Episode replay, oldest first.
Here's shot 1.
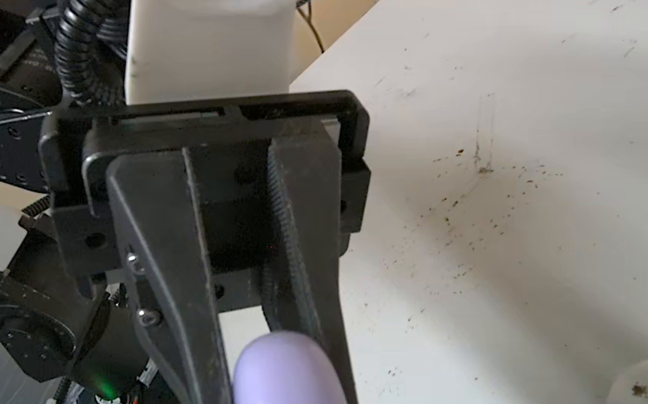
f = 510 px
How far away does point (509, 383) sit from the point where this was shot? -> It's roughly 26.9 cm from the lens.
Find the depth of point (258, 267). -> 15.7 cm.
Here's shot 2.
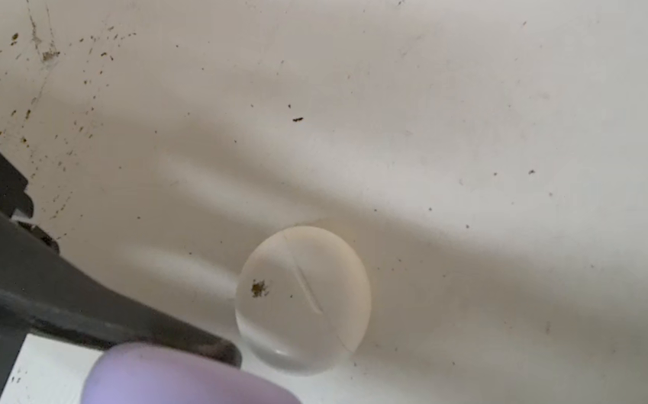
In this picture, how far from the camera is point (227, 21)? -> Depth: 24.0 cm.
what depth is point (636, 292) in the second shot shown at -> Approximately 16.6 cm.
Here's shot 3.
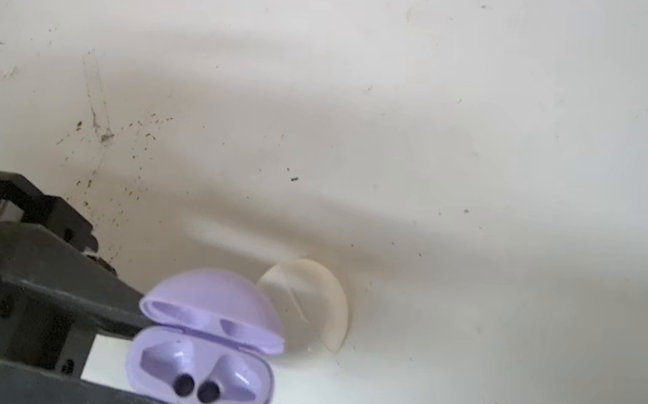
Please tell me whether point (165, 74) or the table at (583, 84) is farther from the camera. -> Point (165, 74) is further away.
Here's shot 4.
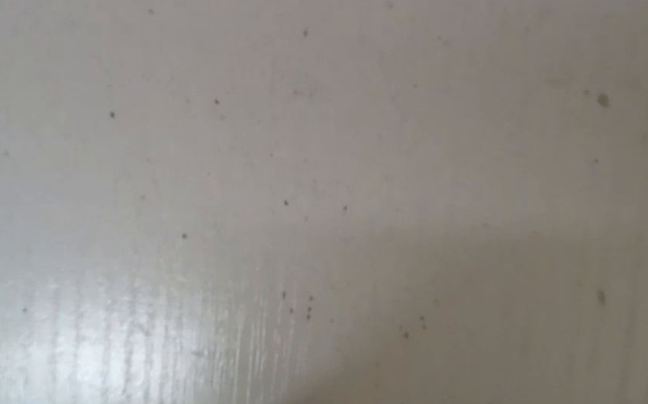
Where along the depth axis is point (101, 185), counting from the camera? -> Roughly 9.5 cm.
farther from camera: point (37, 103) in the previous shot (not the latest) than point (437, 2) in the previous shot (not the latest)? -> Yes
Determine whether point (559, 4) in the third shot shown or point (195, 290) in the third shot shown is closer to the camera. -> Point (195, 290) in the third shot shown is closer to the camera.
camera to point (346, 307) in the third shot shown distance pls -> I'd estimate 24.2 cm.
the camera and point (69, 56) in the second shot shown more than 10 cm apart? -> Yes
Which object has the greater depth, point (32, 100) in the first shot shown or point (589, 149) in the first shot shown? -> Point (589, 149) in the first shot shown is farther.
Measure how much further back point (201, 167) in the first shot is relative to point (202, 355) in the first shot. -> Estimated 3.7 cm.
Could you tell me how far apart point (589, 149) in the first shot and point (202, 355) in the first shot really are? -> 30.5 cm
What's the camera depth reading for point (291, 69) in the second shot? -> Point (291, 69) in the second shot sits about 22.3 cm away.
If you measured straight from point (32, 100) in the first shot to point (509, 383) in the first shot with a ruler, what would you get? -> roughly 26.4 cm
